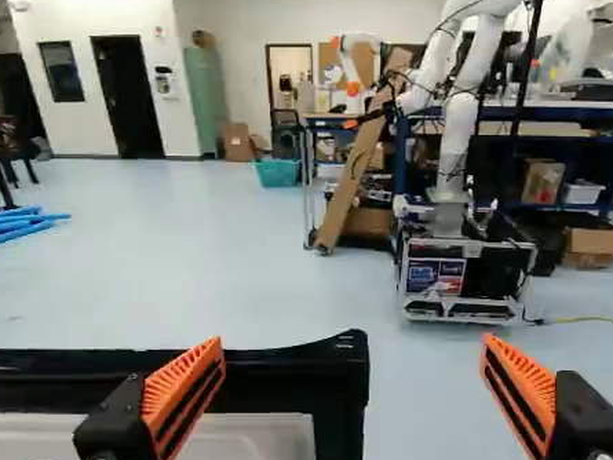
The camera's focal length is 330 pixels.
Query: Tell me how far into the scene the spot at column 474, row 347 sits, measured from the camera. (Unit: m) Reply in plain English.
Result: The spot at column 474, row 347 sits 1.31 m from the camera.
Query: Please tell me the depth of the spot at column 535, row 201 as seen from the camera. (Unit: m) Reply in plain English.
Result: Looking through the camera, the spot at column 535, row 201 is about 1.95 m away.
Query: How far off is the spot at column 448, row 247 from whoever took this picture, in m? Reply in plain English.
Result: The camera is separated from the spot at column 448, row 247 by 1.36 m.
Query: Please compute the straight-line distance between the spot at column 474, row 347 and the spot at column 70, row 284. (Unit: m) Reply in plain English.
Result: The segment joining the spot at column 474, row 347 and the spot at column 70, row 284 has a length of 2.23 m.
